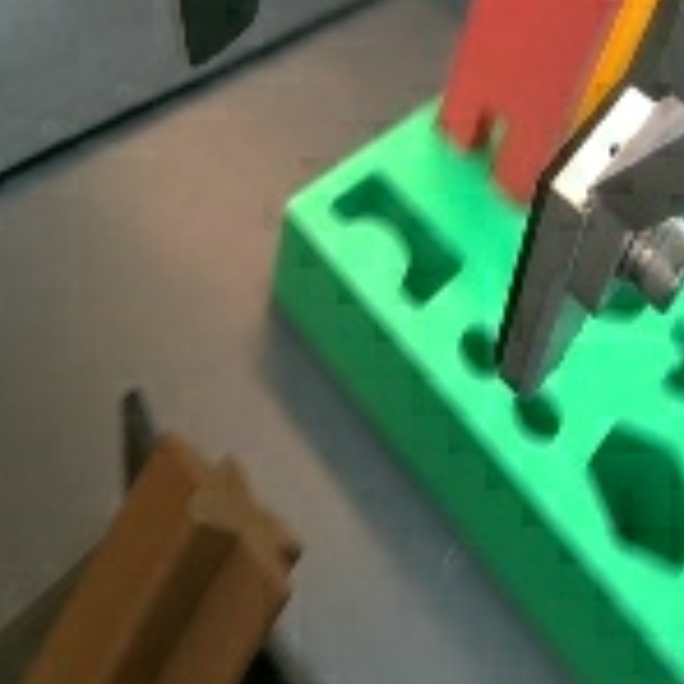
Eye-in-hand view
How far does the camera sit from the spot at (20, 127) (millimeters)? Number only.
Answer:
379
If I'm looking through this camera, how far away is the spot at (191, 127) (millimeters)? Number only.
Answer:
434
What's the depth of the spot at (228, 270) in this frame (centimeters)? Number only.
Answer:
38.6
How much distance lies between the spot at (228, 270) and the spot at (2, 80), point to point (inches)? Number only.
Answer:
5.6
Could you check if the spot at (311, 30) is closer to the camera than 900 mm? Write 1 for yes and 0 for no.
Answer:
1
